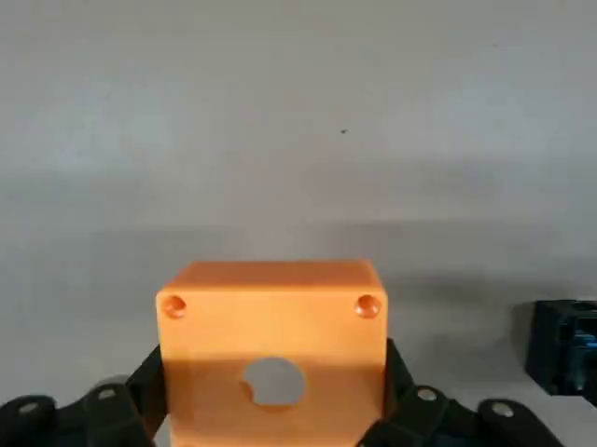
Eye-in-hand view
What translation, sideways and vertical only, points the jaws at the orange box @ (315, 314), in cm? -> 1.4 cm right and 2.8 cm up
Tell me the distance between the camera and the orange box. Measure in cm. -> 11.7 cm
